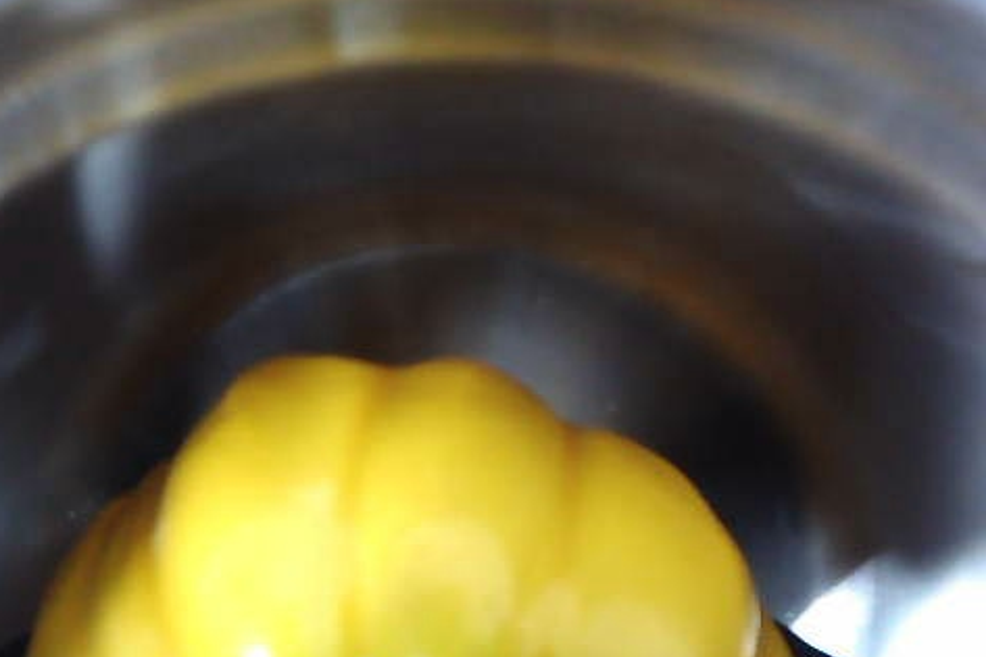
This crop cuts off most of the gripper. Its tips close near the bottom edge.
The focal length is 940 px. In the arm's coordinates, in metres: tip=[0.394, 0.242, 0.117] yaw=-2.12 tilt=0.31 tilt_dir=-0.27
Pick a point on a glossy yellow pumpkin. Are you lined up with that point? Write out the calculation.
Glossy yellow pumpkin: pixel (420, 641)
Where the gripper would land: (412, 633)
Offset right in the image ≈ 0.004 m
Offset up in the image ≈ 0.016 m
Image right, in the arm's axes = (cos(yaw), sin(yaw)) = (cos(-2.12), sin(-2.12)) = (-0.522, -0.853)
Image up, in the arm's axes = (-sin(yaw), cos(yaw)) = (0.853, -0.522)
Move = offset right × image right + offset up × image up = 0.004 × (-0.522, -0.853) + 0.016 × (0.853, -0.522) = (0.012, -0.012) m
Target = tip + move = (0.394, 0.242) + (0.012, -0.012) = (0.406, 0.230) m
Length of the move = √(0.012² + (-0.012)²) = 0.017 m
Lined up (within 0.02 m)? 0.017 < 0.02, so yes
